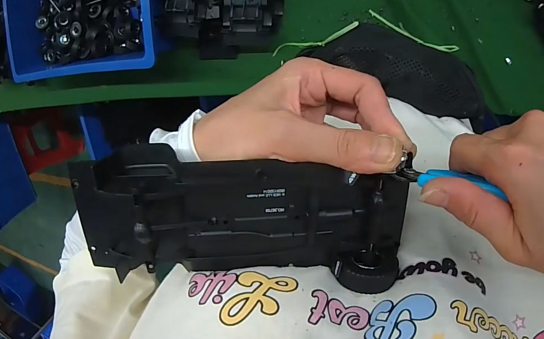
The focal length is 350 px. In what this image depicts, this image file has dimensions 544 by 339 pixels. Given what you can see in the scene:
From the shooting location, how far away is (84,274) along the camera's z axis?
9.70 inches

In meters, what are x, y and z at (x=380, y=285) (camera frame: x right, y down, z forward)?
(0.064, 0.069, 0.189)

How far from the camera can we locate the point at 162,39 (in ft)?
1.902

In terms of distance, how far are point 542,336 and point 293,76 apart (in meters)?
0.238

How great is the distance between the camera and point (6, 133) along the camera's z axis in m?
1.464

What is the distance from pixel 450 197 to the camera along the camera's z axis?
147 millimetres

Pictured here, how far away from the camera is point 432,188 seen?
15.2 centimetres

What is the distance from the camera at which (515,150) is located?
126 millimetres

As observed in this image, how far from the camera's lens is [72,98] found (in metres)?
0.816

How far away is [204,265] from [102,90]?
0.721m

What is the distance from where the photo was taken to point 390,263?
19.8cm

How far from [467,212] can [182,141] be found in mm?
157

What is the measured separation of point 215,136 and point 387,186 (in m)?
0.098

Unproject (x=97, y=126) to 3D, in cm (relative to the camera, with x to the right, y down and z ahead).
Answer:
(-62.6, -15.6, 111.6)

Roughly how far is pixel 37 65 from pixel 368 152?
2.963 ft

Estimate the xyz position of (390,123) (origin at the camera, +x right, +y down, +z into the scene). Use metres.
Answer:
(0.065, -0.025, 0.180)

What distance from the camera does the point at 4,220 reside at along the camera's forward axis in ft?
4.595
